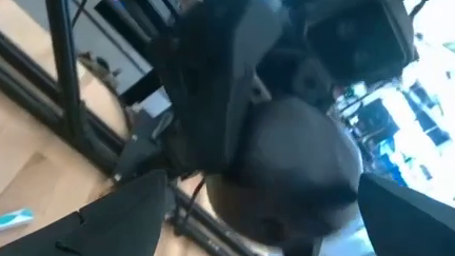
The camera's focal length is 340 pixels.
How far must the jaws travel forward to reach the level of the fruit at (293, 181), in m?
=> 0.007 m
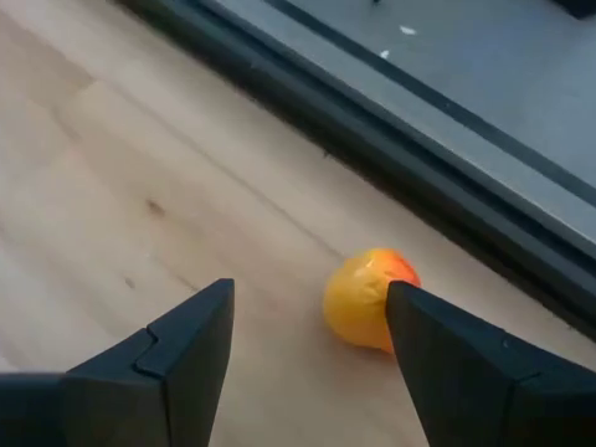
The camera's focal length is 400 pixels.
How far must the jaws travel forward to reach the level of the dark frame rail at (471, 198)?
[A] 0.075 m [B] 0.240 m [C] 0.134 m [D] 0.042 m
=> D
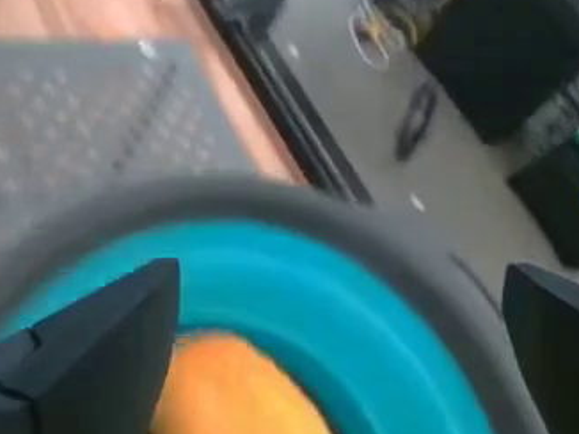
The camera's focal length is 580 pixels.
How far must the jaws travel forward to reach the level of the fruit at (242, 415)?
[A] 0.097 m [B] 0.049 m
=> B
